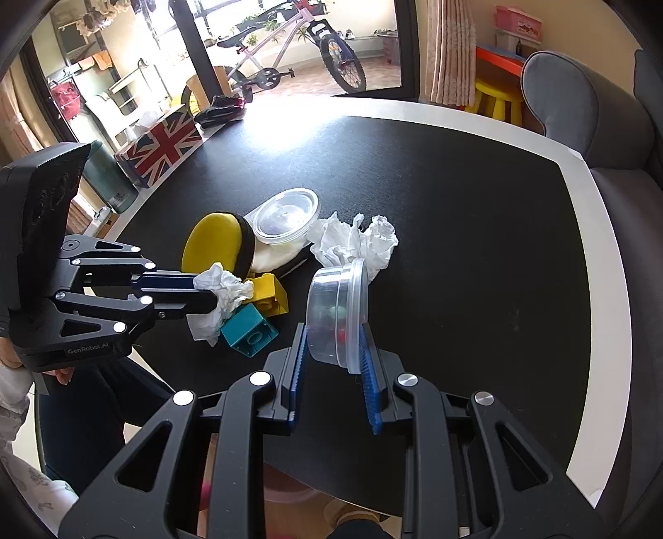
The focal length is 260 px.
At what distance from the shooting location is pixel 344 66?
121.5 centimetres

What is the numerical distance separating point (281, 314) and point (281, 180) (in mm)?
178

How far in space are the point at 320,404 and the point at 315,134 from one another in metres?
0.355

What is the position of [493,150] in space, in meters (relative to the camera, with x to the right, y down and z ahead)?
(0.224, -0.163, 0.271)

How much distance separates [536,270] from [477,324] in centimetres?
8.7

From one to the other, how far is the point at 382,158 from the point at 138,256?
280 millimetres

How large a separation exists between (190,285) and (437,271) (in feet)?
0.616

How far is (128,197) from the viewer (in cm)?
36.7

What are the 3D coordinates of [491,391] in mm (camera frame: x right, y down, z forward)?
(112, 85, 137)

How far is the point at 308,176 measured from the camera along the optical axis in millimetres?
291

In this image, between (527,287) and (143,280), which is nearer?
(143,280)

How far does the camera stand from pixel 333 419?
0.150 m

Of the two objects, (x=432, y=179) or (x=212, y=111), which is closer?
(x=432, y=179)

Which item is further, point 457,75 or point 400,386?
point 457,75

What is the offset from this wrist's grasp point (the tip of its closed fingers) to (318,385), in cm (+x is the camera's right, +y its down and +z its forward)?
(-1.0, 4.4, 3.6)

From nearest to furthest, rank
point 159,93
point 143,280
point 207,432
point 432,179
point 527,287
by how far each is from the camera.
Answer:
point 207,432 < point 143,280 < point 527,287 < point 432,179 < point 159,93

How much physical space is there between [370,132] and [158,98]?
123.54 inches

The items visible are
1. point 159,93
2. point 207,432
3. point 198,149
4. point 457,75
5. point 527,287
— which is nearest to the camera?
point 207,432

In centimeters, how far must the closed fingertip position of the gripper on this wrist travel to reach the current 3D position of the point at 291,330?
7.0

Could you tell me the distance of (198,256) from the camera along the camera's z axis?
19.4cm

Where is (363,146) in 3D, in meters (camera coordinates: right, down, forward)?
(0.043, -0.162, 0.309)

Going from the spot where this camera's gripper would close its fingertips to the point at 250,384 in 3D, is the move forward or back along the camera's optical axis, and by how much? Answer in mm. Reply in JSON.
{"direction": "back", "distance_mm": 54}

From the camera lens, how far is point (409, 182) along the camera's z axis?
0.256m

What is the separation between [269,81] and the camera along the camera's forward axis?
120.8 cm

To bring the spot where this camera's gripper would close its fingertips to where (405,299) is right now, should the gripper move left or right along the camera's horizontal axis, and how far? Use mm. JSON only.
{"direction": "right", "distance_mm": 56}

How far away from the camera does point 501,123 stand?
0.310 meters

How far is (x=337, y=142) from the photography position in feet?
1.072
